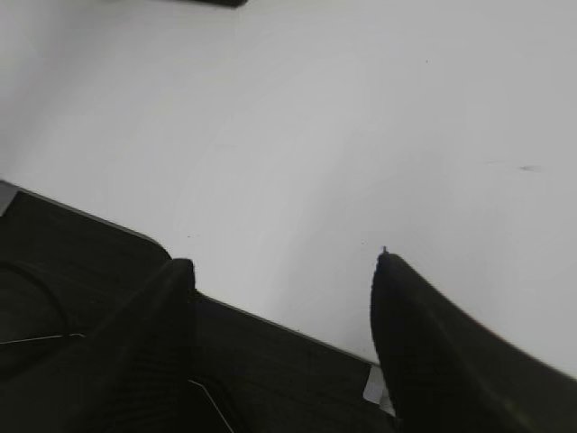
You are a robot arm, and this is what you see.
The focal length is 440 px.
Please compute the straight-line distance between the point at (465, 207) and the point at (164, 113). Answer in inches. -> 9.7 inches.
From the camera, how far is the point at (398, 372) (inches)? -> 4.0 inches.
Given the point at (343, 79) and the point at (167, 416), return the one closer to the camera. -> The point at (167, 416).
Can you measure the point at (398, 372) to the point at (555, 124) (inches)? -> 13.1 inches.
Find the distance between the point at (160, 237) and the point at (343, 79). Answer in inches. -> 7.7 inches.
